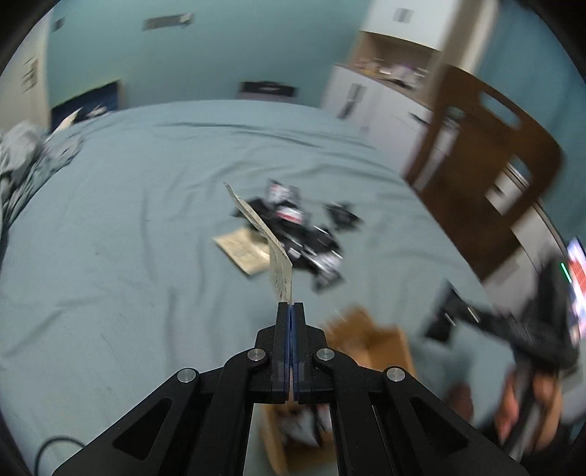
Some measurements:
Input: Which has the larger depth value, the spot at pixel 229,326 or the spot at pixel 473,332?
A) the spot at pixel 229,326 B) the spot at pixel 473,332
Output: B
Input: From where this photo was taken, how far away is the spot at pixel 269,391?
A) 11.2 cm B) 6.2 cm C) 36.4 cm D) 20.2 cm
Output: B
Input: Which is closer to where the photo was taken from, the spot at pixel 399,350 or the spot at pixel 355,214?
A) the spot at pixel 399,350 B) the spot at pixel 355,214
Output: A
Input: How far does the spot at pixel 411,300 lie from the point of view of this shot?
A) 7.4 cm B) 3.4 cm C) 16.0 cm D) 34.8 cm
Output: D
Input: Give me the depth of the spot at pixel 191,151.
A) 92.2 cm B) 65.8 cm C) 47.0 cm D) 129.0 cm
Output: C
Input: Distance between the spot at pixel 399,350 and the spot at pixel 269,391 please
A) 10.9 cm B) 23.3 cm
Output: B
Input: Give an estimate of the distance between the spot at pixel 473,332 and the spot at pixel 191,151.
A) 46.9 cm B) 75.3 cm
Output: B
